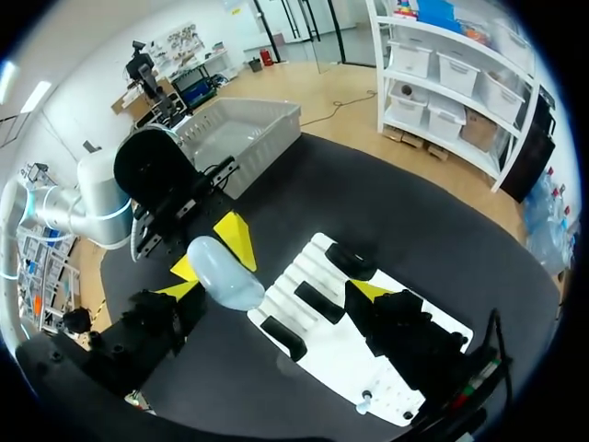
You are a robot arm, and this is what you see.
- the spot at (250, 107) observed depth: 45.6 centimetres
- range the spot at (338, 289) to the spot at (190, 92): 369.8 centimetres
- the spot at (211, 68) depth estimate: 301.3 centimetres
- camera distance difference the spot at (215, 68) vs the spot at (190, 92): 44.2 centimetres
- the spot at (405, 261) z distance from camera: 22.3 centimetres
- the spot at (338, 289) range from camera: 22.7 centimetres
